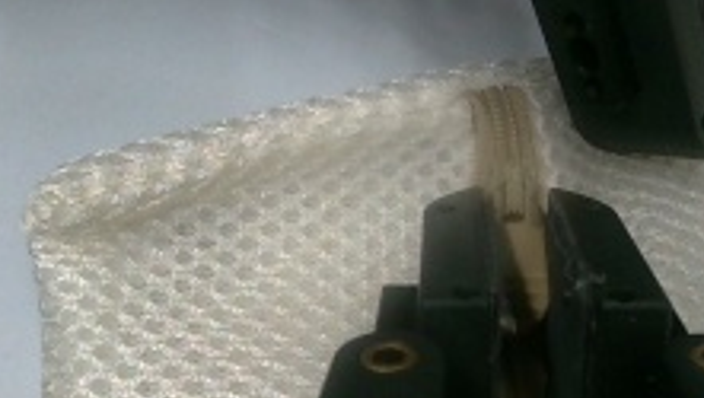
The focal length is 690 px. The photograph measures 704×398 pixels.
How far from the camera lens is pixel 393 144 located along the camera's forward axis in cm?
11.9

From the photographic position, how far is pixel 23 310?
125 millimetres

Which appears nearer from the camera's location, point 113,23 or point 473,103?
point 473,103

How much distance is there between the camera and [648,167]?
0.385ft

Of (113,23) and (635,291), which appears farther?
(113,23)

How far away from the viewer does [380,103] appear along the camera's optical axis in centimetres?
12.4

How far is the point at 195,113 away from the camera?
13.7 centimetres

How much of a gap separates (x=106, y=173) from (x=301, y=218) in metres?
0.033

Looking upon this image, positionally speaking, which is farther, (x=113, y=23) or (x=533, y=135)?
(x=113, y=23)

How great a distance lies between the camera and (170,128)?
137 millimetres

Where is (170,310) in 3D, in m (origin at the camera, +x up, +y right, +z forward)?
(-0.018, -0.029, 0.115)

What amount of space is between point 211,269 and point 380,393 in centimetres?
6.0

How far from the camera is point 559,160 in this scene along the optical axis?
10.6cm

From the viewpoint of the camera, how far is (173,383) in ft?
0.360

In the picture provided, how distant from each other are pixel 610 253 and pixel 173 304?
2.81 inches

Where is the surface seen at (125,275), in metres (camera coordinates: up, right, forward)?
(-0.013, -0.036, 0.119)

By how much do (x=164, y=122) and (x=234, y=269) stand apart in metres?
0.037

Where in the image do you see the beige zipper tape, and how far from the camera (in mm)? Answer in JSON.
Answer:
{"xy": [504, 148], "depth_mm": 104}
